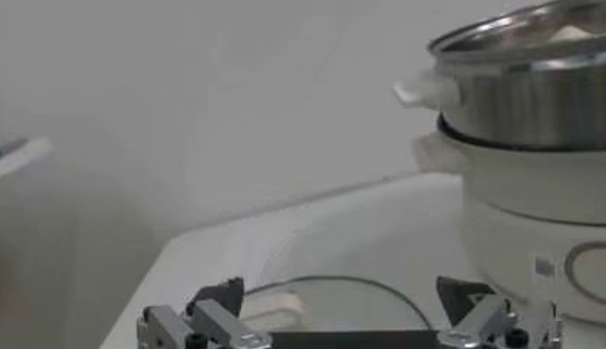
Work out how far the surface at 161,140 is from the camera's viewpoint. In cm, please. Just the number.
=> 75.0
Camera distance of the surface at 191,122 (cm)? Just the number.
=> 74.0
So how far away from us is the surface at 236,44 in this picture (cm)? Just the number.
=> 70.0
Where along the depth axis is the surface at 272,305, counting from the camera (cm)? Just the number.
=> 39.8
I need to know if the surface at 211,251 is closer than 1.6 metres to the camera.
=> Yes
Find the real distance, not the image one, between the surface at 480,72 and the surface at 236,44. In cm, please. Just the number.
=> 43.2
